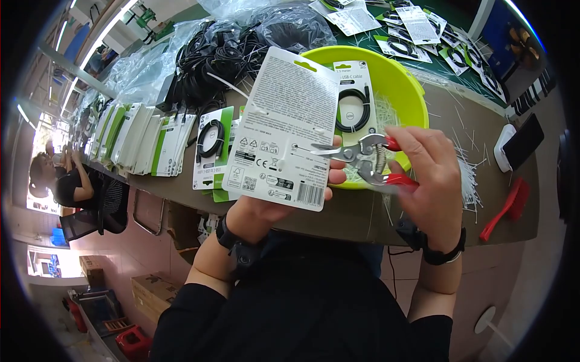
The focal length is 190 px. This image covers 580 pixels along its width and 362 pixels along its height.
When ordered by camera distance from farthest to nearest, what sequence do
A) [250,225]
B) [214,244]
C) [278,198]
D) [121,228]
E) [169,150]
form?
[121,228], [169,150], [214,244], [250,225], [278,198]

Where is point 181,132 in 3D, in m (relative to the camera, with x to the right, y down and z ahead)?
(-0.298, -0.123, 0.444)

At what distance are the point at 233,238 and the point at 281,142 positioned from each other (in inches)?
5.59

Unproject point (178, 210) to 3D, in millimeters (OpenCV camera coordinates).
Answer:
(-481, 147, 702)

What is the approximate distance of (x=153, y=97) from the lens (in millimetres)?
425

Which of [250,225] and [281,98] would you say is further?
[250,225]

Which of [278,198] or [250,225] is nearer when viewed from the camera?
[278,198]

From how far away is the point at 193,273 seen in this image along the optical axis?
0.859ft

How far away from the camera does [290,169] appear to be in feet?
0.592

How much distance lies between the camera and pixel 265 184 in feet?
0.562

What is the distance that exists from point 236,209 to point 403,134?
203 millimetres

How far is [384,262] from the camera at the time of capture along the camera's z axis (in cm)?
46.9

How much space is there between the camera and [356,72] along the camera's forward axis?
0.301m

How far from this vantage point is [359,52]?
284 millimetres

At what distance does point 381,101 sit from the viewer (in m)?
0.333

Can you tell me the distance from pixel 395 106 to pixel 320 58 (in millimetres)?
179

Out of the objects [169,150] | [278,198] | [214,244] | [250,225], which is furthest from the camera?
[169,150]

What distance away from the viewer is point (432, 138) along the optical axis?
0.137 meters

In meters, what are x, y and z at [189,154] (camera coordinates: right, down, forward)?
(-0.262, -0.060, 0.437)

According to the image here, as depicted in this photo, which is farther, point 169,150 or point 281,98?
point 169,150

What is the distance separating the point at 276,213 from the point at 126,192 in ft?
4.262

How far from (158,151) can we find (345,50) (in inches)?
21.76

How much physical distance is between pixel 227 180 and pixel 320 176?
9.2 cm
